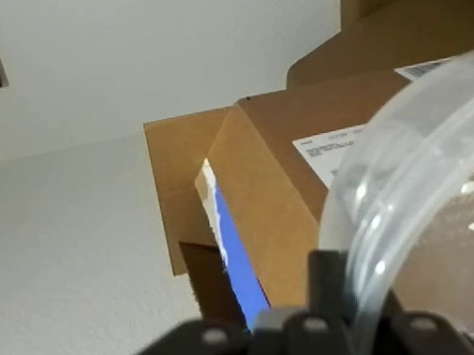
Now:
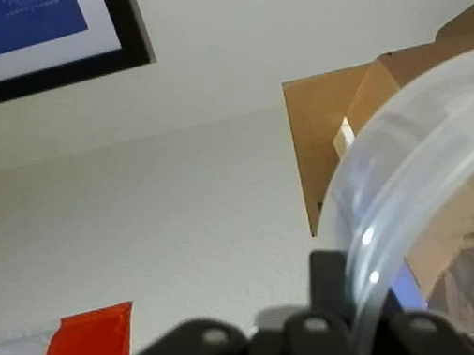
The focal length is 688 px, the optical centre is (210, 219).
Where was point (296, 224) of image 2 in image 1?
[156, 258]
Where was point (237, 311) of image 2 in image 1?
[97, 349]
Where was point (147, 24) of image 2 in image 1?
out of view
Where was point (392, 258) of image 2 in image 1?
moved
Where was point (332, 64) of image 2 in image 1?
[188, 95]
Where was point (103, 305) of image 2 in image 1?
out of view
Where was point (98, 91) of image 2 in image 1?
out of view
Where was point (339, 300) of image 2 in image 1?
on the gripper
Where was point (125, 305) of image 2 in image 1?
out of view
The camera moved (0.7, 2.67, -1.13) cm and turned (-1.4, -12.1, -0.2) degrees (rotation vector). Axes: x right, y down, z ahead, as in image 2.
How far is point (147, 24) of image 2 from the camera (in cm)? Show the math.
Same point in image 1: out of view, so can't triangulate
Estimated depth ~ 131.8 cm
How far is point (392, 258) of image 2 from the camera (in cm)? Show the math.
Same point in image 1: it moved, so can't triangulate
Estimated depth ~ 13.6 cm
